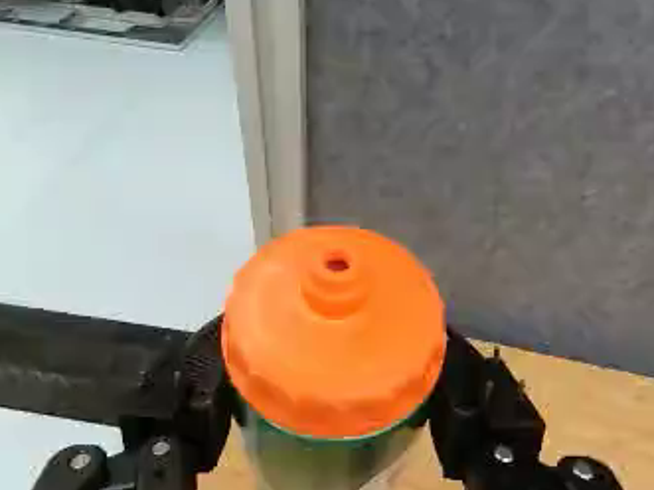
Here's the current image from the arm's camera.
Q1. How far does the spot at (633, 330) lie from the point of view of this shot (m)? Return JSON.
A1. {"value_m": 0.40}

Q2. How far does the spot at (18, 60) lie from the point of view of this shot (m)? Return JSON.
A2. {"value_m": 2.24}

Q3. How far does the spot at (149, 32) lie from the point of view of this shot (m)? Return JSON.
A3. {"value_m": 2.41}

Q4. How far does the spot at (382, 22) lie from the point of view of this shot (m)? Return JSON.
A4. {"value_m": 0.28}

